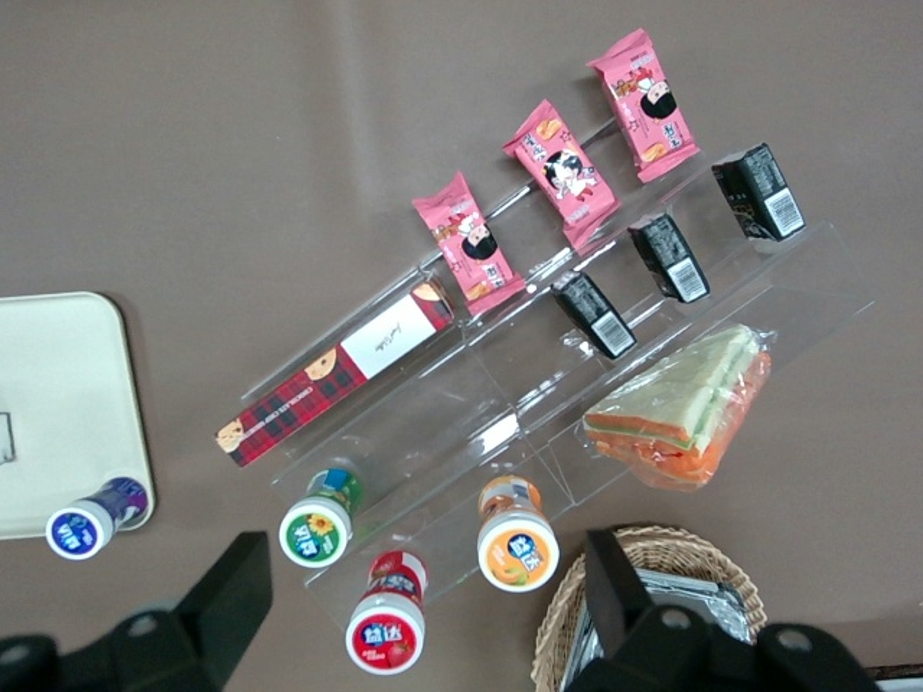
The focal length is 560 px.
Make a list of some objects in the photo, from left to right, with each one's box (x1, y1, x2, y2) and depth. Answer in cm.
- white plastic tray: [0, 293, 154, 539], 59.8 cm
- red plaid cookie box: [215, 280, 453, 467], 47.4 cm
- clear plastic tray: [244, 154, 871, 627], 59.7 cm
- pink snack packet: [412, 172, 525, 316], 50.7 cm
- pink snack packet: [503, 101, 620, 248], 49.3 cm
- wicker basket: [532, 526, 767, 692], 57.8 cm
- black small box: [551, 271, 636, 359], 44.0 cm
- wrapped sandwich: [584, 324, 770, 490], 34.7 cm
- pink snack packet: [587, 29, 699, 183], 49.4 cm
- black small box: [629, 213, 710, 303], 43.2 cm
- black small box: [711, 143, 805, 241], 42.5 cm

